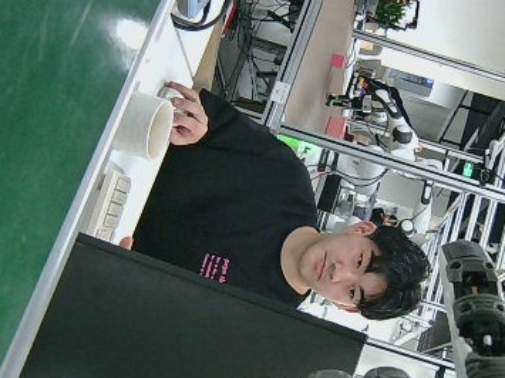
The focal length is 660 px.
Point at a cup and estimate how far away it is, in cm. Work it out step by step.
Position in the image: (144, 128)
Edges: (136, 154), (155, 97)
Size in pixels = sqrt((155 - 136)^2 + (154 - 97)^2) = 60 px
Actual size: about 7.7 cm
Distance from the camera = focal length * actual size / size in pixels = 660 * 7.7 / 60 = 84.7 cm
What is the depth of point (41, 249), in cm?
22.2
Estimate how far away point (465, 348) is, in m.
0.216
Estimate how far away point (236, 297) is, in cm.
49.7
